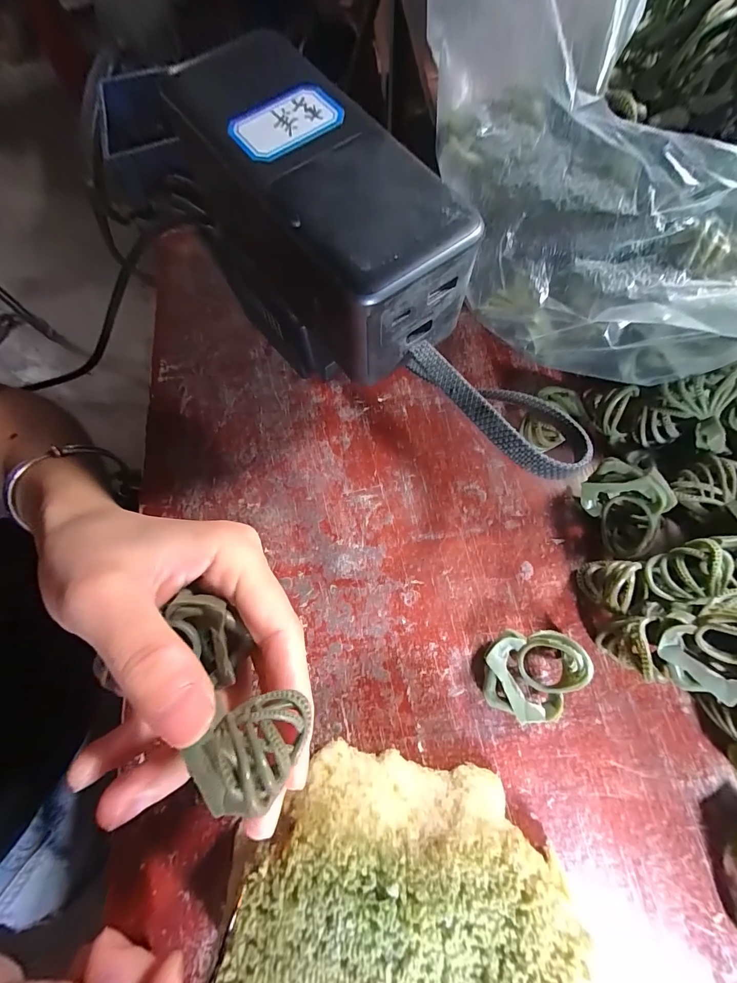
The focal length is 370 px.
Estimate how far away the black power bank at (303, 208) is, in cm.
14.1
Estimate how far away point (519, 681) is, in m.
0.140
